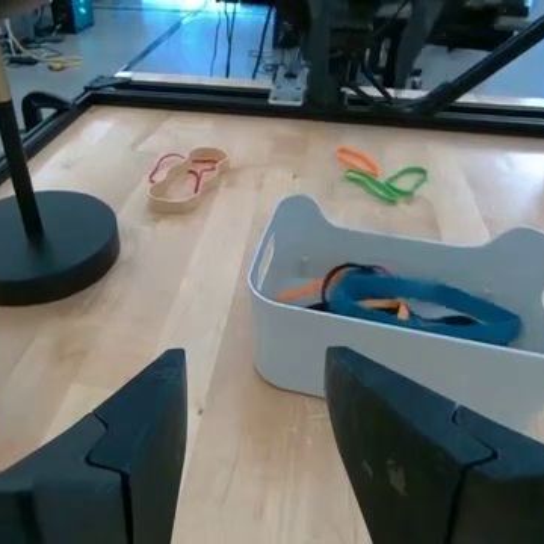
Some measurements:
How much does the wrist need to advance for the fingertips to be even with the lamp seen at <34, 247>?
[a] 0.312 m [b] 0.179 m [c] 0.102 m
[a]
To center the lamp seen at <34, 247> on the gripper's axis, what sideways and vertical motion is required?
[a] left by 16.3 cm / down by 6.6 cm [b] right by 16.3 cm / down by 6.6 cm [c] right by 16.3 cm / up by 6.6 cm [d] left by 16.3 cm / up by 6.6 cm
[a]
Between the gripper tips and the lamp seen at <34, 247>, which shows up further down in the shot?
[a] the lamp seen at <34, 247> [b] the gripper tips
[b]
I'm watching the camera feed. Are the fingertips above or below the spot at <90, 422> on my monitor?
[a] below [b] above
[b]
